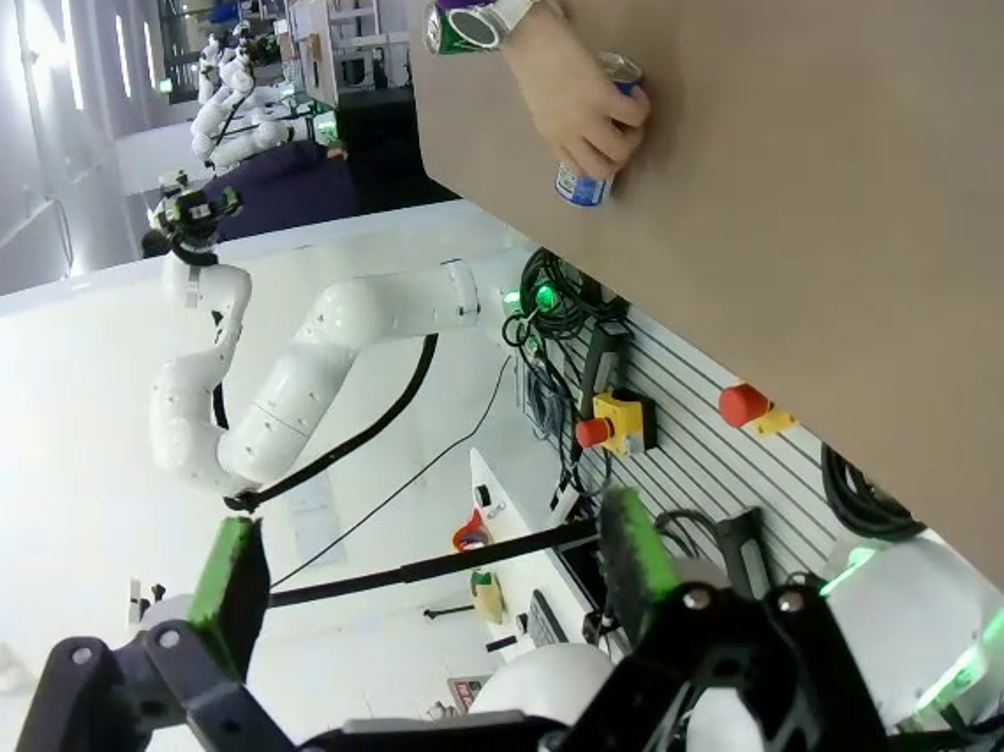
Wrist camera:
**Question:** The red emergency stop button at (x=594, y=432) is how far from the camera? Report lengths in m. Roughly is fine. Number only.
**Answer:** 0.83

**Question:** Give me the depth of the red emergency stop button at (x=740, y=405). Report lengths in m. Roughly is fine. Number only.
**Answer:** 0.52

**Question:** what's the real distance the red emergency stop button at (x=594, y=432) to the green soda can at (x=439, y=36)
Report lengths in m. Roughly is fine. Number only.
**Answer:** 0.54

